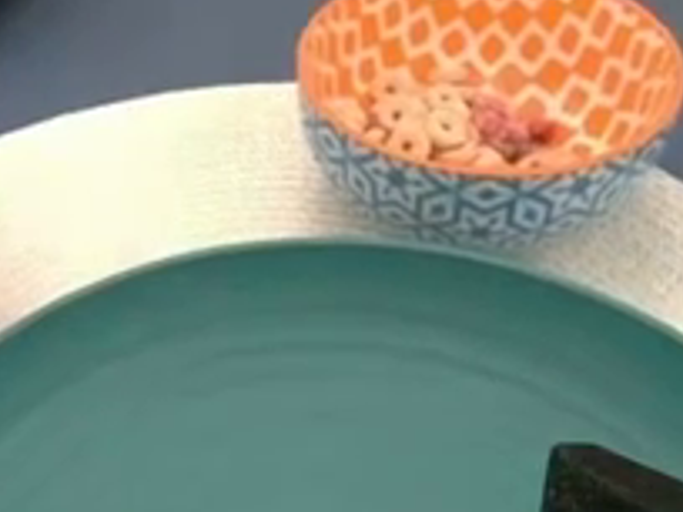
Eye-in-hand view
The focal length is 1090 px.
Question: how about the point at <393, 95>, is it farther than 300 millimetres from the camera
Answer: Yes

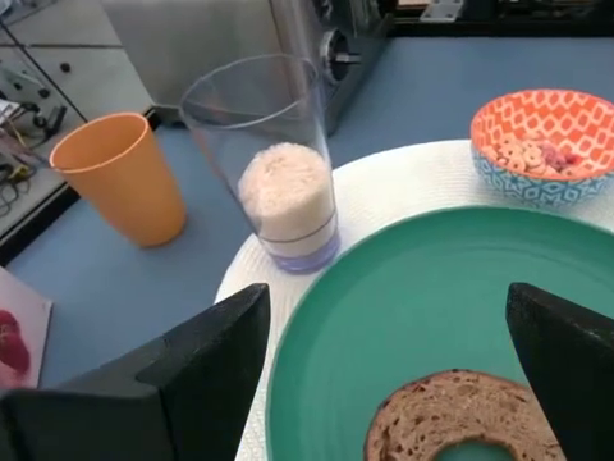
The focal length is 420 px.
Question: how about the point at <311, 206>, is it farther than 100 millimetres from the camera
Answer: Yes

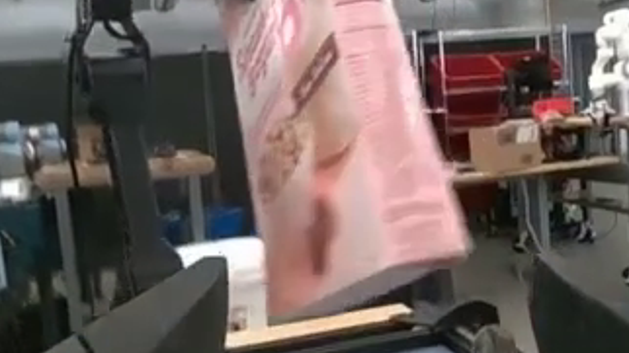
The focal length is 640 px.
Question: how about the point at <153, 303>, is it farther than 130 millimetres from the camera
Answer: No

